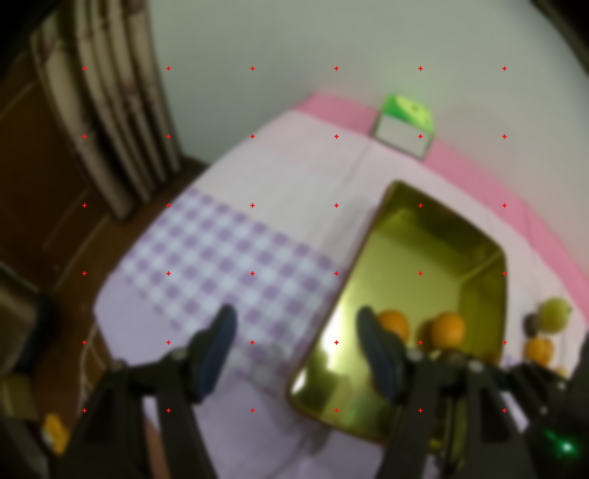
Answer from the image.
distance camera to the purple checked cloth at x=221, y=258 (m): 0.213
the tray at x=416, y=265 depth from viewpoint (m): 0.222
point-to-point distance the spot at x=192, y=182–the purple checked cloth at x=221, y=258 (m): 0.915
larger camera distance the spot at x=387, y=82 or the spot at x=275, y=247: spot at x=387, y=82
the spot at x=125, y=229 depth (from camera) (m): 0.818
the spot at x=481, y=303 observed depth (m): 0.199
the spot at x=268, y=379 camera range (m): 0.162
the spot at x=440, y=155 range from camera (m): 0.346
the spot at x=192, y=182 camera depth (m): 0.960
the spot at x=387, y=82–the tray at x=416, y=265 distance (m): 0.383
